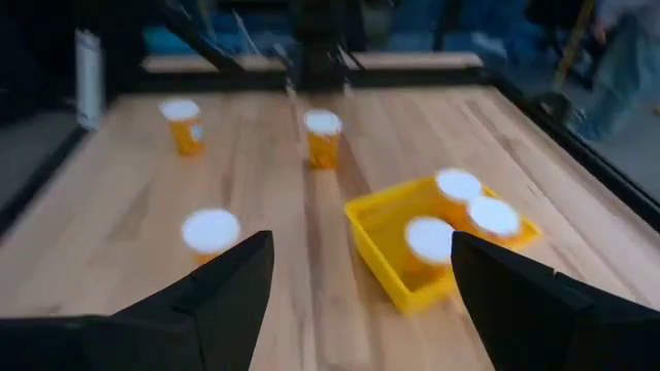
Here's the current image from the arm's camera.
Hey, how wide's the round white cap at column 493, row 215, in centimeters?
=> From the image, the width of the round white cap at column 493, row 215 is estimated at 4.5 cm.
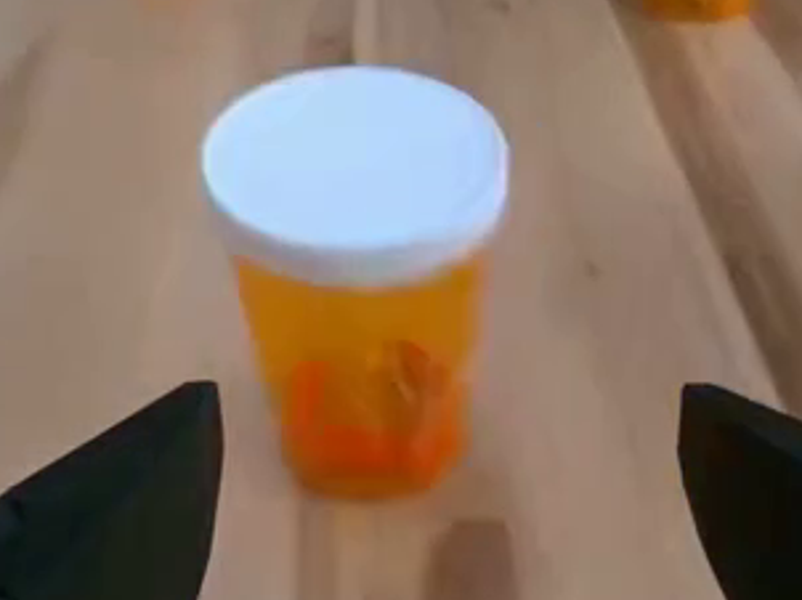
Hey, how wide's the white cap at column 351, row 155, in centimeters?
=> From the image, the width of the white cap at column 351, row 155 is estimated at 4.3 cm.
